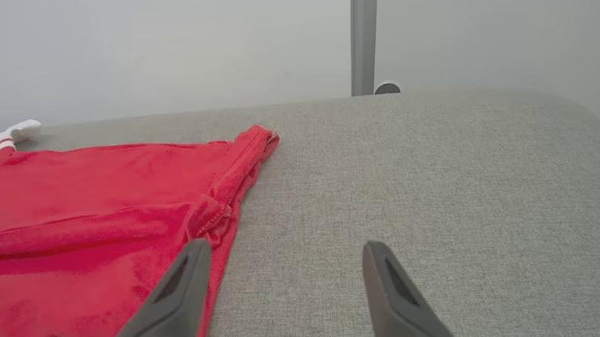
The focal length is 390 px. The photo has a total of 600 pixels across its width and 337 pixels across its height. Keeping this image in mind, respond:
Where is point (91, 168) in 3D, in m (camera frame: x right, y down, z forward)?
(-0.180, 0.000, 0.323)

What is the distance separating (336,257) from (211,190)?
95mm

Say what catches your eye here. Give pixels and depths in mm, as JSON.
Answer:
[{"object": "garment", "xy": [16, 271], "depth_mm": 224}]

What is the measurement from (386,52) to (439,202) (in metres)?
0.391

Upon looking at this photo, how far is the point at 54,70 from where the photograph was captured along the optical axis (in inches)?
22.94

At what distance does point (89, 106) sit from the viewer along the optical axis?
62.2 centimetres

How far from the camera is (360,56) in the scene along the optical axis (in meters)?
0.599

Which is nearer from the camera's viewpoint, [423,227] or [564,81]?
[423,227]

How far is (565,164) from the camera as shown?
29.8 cm

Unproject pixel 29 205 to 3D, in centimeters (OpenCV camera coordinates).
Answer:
(-21.0, 2.9, 28.6)

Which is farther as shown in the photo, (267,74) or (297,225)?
(267,74)

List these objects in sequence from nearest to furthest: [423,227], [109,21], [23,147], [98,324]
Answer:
[98,324]
[423,227]
[23,147]
[109,21]

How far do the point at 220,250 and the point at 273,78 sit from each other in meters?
0.423

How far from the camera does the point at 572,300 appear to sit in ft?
0.690

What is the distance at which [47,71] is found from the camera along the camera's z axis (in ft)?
1.909

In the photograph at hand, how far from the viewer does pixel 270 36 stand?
22.63 inches

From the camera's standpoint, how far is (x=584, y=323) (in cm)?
20.0

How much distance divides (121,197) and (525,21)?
60.2cm
